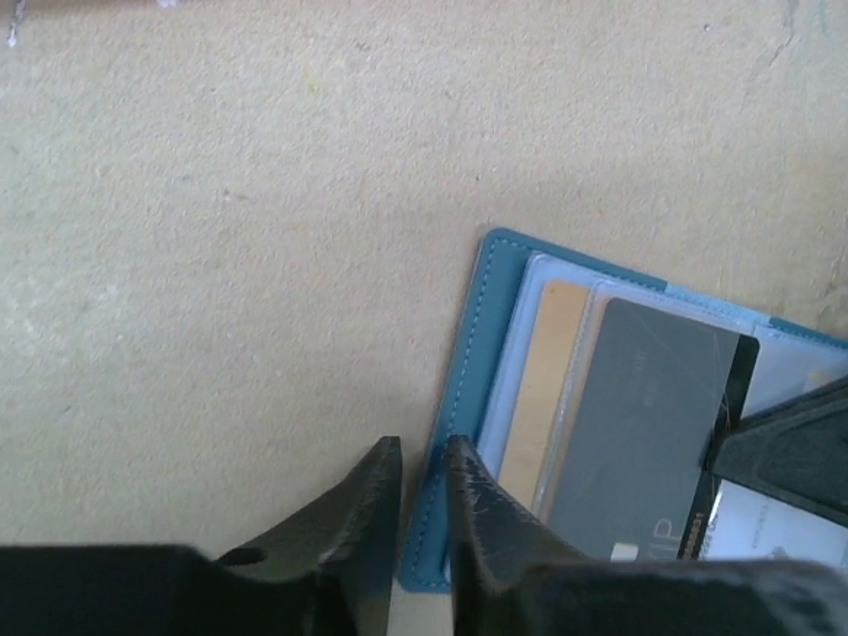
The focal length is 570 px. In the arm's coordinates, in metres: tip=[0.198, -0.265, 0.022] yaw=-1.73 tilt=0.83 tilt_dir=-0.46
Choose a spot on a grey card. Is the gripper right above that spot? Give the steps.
Grey card: pixel (666, 375)
Spot straight below the gripper: (414, 443)
Gap right in the picture ~ 0.076 m
Gap up in the picture ~ 0.017 m
Picture right, in the arm's axes = (cos(yaw), sin(yaw)) = (cos(-1.73), sin(-1.73)) = (-0.159, -0.987)
Picture up, in the arm's axes = (-sin(yaw), cos(yaw)) = (0.987, -0.159)
Move = gap right * picture right + gap up * picture up = 0.076 * (-0.159, -0.987) + 0.017 * (0.987, -0.159) = (0.005, -0.078) m
New position = tip + move = (0.198, -0.265) + (0.005, -0.078) = (0.203, -0.343) m
Length of the move = sqrt(0.005**2 + (-0.078)**2) = 0.078 m
Lined up (within 0.02 m)? 0.078 >= 0.02, so no
